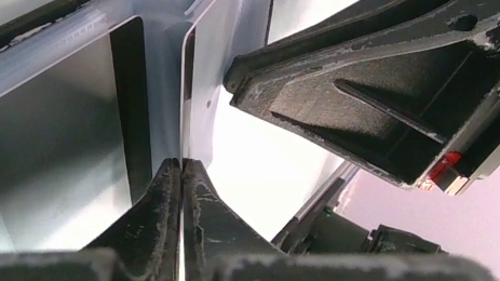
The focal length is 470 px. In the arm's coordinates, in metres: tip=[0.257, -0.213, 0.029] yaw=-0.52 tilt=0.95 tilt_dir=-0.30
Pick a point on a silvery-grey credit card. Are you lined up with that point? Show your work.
Silvery-grey credit card: pixel (40, 144)
Going straight down, the gripper lands at: (148, 150)
Error right in the image: about -0.035 m
Error up in the image: about 0.029 m
Image right, in the arm's axes = (cos(yaw), sin(yaw)) = (cos(-0.52), sin(-0.52)) = (0.868, -0.497)
Image up, in the arm's axes = (-sin(yaw), cos(yaw)) = (0.497, 0.868)
Move = error right * image right + error up * image up = -0.035 * (0.868, -0.497) + 0.029 * (0.497, 0.868) = (-0.016, 0.043) m
Goal = tip + move = (0.257, -0.213) + (-0.016, 0.043) = (0.241, -0.170) m
Distance to move = sqrt((-0.016)^2 + 0.043^2) = 0.046 m
Lined up (within 0.02 m)? 0.046 >= 0.02, so no
